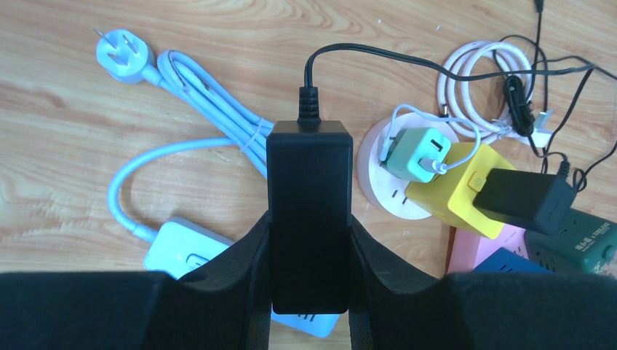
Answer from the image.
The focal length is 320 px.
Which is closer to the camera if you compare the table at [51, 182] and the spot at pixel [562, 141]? That's the table at [51, 182].
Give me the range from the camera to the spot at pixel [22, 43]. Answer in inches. Its depth is about 9.1 inches.
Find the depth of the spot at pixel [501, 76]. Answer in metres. Approximately 0.340 metres.
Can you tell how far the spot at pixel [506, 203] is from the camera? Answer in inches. The camera is 8.4 inches from the spot at pixel [506, 203].
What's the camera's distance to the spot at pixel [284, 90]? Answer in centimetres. It's 28.3 centimetres away.
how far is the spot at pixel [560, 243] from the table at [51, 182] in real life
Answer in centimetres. It's about 44.2 centimetres.
